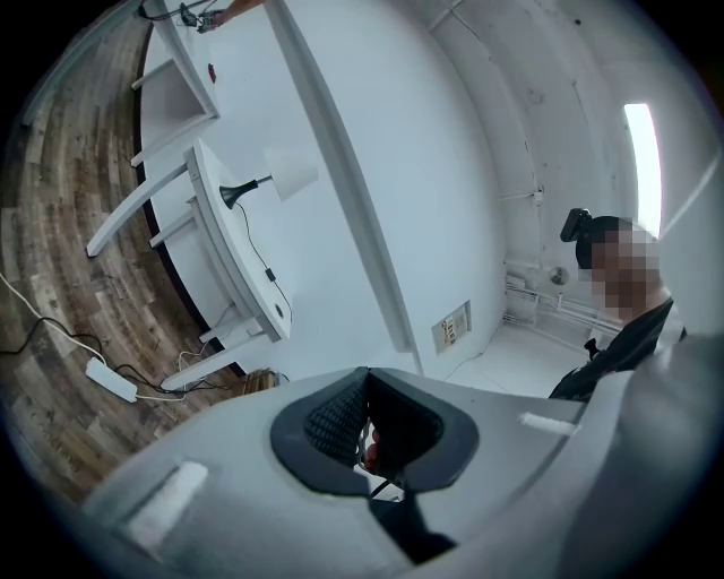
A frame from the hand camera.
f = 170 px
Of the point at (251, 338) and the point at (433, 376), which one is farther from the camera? The point at (433, 376).
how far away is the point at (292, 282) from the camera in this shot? Around 42.5 inches.
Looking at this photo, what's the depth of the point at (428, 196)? Around 45.7 inches.
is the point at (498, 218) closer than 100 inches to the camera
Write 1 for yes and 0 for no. 1
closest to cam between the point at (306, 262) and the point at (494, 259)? The point at (306, 262).
